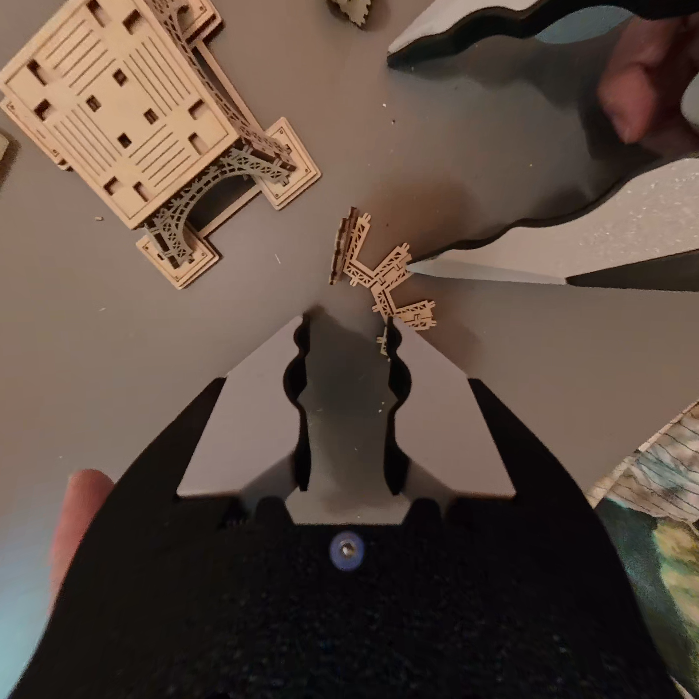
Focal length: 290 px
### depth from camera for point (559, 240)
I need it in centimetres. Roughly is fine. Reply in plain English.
The z-distance from the camera to point (559, 240) is 10 centimetres.

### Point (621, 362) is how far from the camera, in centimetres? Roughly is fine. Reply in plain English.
Point (621, 362) sits 19 centimetres from the camera.

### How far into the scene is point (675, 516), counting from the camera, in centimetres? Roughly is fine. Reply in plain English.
The distance between the lens and point (675, 516) is 22 centimetres.

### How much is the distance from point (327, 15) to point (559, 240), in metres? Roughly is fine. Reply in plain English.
The segment joining point (327, 15) and point (559, 240) has a length of 0.12 metres.

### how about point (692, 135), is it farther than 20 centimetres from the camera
no

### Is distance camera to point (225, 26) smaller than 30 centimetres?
yes

